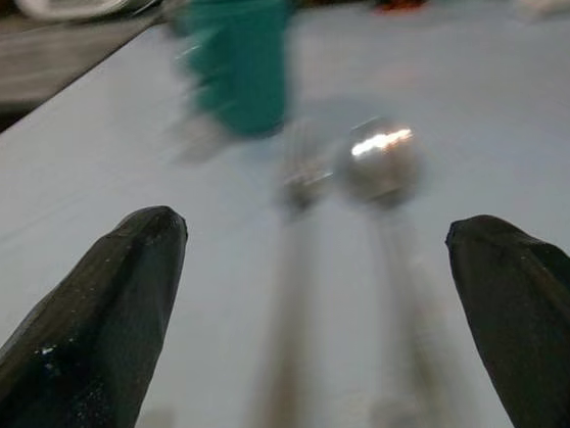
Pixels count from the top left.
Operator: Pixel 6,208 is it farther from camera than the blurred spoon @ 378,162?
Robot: Yes
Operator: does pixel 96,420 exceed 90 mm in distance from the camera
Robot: No
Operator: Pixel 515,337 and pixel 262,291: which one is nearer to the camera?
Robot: Should be pixel 515,337.
